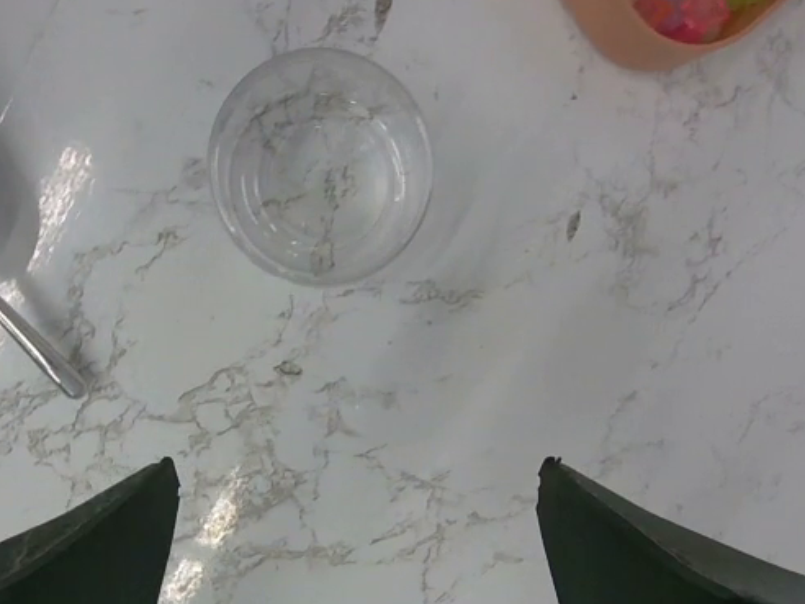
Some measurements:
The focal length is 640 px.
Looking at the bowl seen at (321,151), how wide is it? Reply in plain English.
To fit around the bowl seen at (321,151), the fingers should spread 98 mm.
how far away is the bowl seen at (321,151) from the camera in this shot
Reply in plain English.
From where the picture was taken, the bowl seen at (321,151) is about 284 mm away.
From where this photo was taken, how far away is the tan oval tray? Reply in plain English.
The camera is separated from the tan oval tray by 265 mm.
